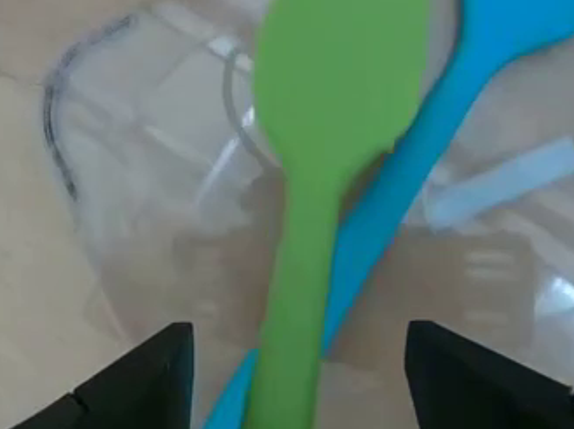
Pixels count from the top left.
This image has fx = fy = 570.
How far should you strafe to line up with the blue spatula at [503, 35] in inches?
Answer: 2.2 inches to the right.
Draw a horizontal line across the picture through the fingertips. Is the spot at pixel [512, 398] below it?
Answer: Yes.
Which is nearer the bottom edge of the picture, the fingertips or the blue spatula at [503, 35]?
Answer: The fingertips.
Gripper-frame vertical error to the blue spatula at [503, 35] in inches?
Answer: 2.2 inches up.
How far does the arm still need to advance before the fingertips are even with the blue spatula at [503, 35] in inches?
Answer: 2.1 inches.
